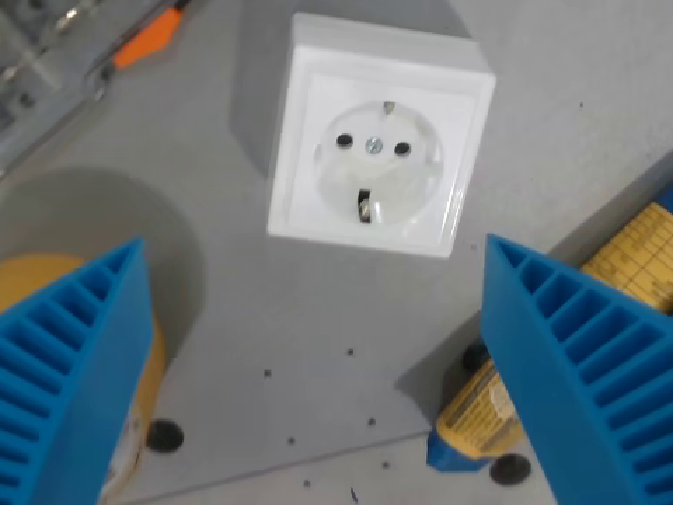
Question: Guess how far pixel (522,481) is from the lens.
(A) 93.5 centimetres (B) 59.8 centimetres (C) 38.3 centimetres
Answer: C

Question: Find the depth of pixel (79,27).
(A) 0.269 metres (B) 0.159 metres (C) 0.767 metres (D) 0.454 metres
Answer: A

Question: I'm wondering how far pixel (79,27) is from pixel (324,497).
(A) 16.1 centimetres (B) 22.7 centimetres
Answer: B

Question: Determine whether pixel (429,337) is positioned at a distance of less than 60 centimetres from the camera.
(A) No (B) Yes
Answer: B

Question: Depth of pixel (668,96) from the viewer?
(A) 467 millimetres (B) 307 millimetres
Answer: B

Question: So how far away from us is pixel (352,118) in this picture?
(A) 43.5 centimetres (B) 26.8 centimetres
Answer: B

